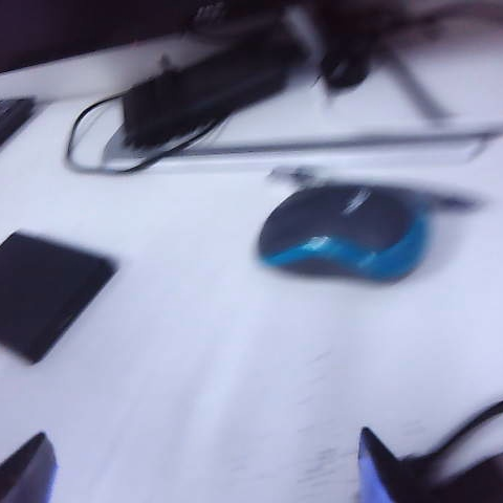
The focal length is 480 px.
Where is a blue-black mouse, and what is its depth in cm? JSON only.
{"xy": [334, 230], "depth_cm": 23.2}
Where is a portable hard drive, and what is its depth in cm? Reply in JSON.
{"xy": [27, 292], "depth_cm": 33.0}
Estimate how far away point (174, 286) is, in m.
0.29
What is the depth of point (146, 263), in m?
0.32
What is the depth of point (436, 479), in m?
0.18
